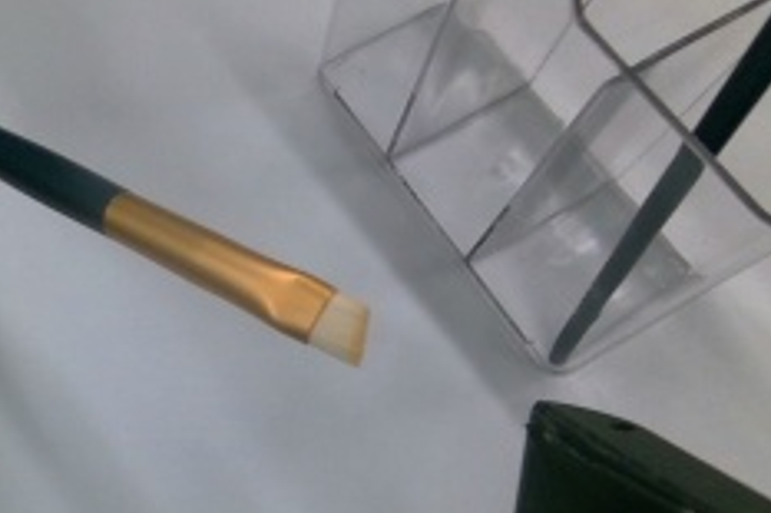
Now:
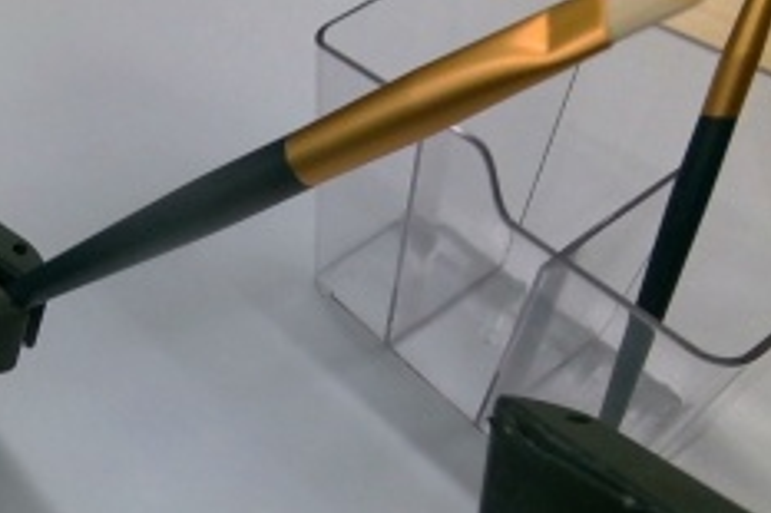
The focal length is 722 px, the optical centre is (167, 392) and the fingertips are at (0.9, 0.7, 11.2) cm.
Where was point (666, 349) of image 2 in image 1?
[716, 198]
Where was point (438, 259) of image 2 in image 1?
[464, 67]
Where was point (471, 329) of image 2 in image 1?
[482, 153]
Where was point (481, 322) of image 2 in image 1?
[494, 147]
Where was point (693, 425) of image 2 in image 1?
[698, 299]
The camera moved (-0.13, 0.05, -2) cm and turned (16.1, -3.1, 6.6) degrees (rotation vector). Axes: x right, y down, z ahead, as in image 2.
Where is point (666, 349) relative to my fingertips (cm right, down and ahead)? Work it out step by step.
Match in image 1: (716, 198)
Lens distortion: small
Corrected for the turn = (716, 198) rotated by (-16.1, 3.1, -6.6) degrees = (738, 338)
Shift in x = 738 - 666 = 72 px
Pixels from centre = 738 - 167 = 571 px
Depth = (focal length × move right - pixels from centre × move ahead) / shift = (722 × (-0.13) - 571 × (-2)) / 72 = (-93.86 - (-1142)) / 72 = 1048.14 / 72 = 14.6 cm
Right of the camera = (x - centre x) × depth / focal length = (666 - 167) × 14.6 / 722 = 10.1 cm
Down from the camera = (y - centre y) × depth / focal length = (349 - 392) × 14.6 / 722 = -0.9 cm
From the fingertips = (right, down, depth) - fingertips = (10.1, -0.9, 14.6) - (0.9, 0.7, 11.2) = (9.2, -1.6, 3.4) cm
Would the fingertips close on that exact spot? no
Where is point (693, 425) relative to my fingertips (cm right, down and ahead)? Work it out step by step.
Match in image 1: (698, 299)
Lens distortion: small
Corrected for the turn = (698, 299) rotated by (-16.1, 3.1, -6.6) degrees = (753, 438)
Shift in x = 753 - 693 = 60 px
Pixels from centre = 753 - 167 = 586 px
Depth = (focal length × move right - pixels from centre × move ahead) / shift = (722 × (-0.13) - 586 × (-2)) / 60 = (-93.86 - (-1172)) / 60 = 1078.14 / 60 = 18.0 cm
Right of the camera ≈ 13.3 cm
Down from the camera ≈ 0.8 cm
From the fingertips = (right, down, depth) - fingertips = (13.3, 0.8, 18.0) - (0.9, 0.7, 11.2) = (12.4, 0.1, 6.8) cm
Would the fingertips close on that exact spot? no
